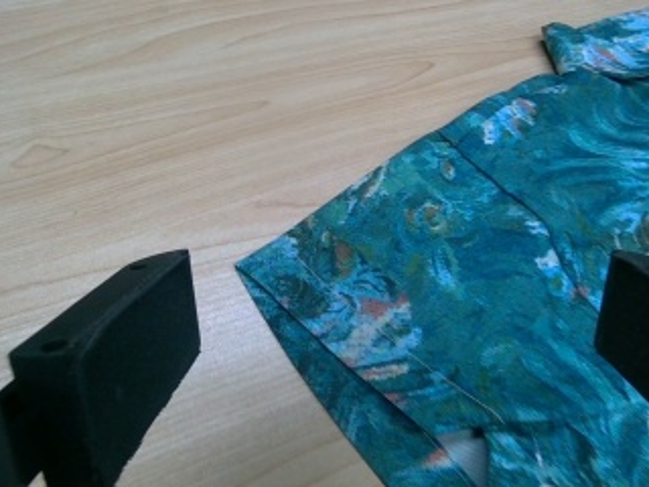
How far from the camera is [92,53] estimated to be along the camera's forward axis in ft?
0.760

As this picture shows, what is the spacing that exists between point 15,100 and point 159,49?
0.071 meters

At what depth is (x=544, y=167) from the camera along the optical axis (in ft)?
0.671

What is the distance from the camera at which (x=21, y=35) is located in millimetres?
235

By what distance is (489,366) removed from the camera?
0.154m

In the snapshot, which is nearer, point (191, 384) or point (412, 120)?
point (191, 384)

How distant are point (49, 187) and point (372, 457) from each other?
0.166 metres

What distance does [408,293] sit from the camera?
17.3 cm

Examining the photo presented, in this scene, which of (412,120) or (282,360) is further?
(412,120)

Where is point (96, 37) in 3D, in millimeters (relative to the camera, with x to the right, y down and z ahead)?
(-119, -108, 238)

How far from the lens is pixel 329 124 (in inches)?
8.58

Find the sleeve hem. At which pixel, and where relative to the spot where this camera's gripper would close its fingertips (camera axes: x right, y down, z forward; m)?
[349, 315], offset (-0.007, 0.020, 0.054)

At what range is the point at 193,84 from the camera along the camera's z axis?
226mm

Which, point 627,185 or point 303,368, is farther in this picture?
point 627,185

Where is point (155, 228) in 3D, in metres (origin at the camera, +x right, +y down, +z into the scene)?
(-0.068, -0.006, 0.183)

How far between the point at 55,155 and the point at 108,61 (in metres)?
0.063

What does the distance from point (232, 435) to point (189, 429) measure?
1.4 cm

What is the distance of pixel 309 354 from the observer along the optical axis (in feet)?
0.521
